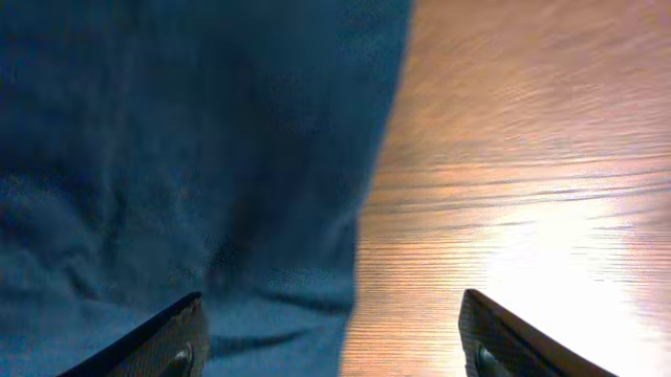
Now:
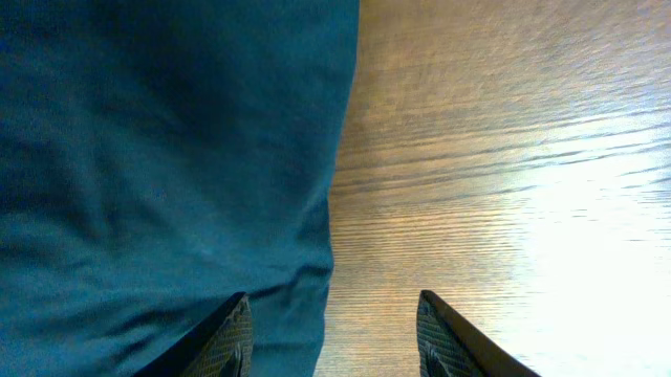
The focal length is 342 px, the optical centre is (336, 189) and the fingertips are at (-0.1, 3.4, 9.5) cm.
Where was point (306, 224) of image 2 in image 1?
[333, 244]
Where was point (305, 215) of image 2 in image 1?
[335, 231]
